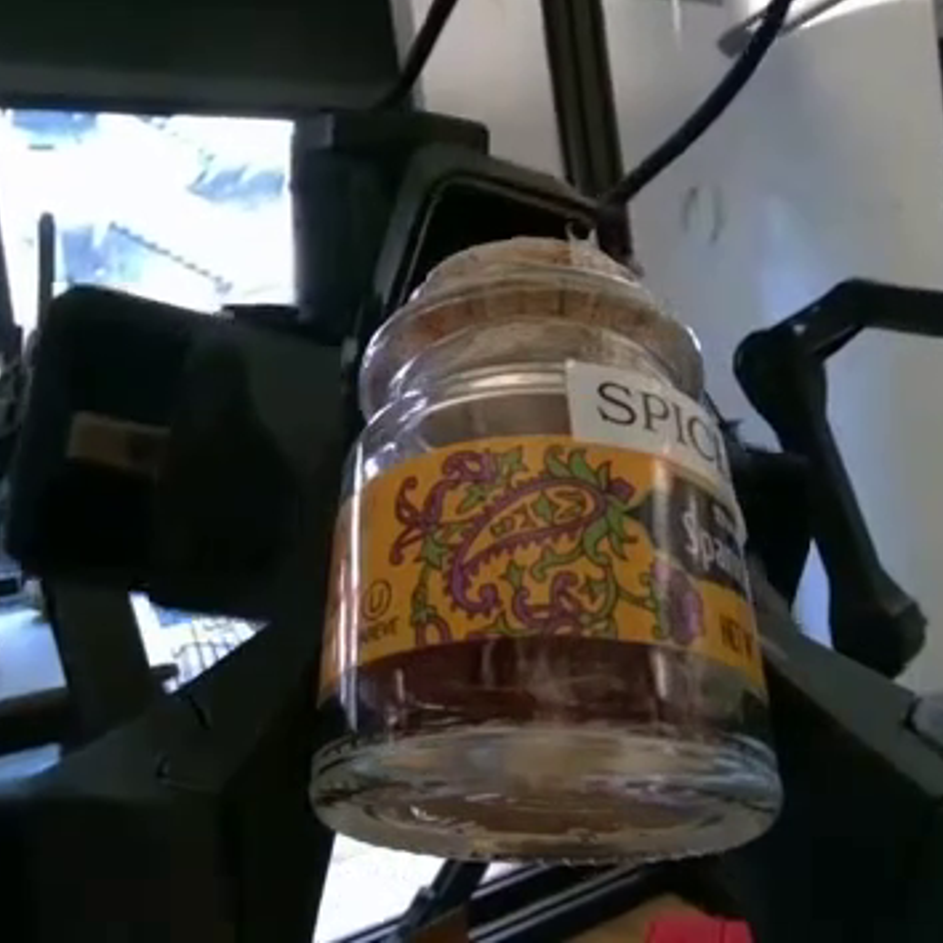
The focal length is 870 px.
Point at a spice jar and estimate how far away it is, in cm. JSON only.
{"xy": [542, 672], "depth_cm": 6.8}
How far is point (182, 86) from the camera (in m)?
2.296
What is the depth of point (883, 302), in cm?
62.9
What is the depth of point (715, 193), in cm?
263.4
